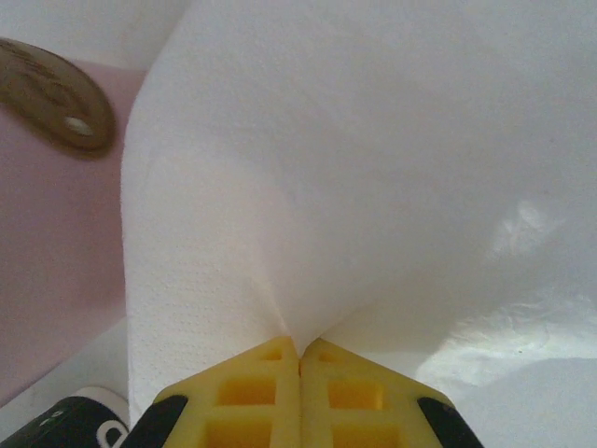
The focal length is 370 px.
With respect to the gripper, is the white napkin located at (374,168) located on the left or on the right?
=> right
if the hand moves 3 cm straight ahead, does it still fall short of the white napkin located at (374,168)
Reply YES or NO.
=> YES
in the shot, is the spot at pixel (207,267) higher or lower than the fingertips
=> higher
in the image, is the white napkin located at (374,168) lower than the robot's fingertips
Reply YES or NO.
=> NO
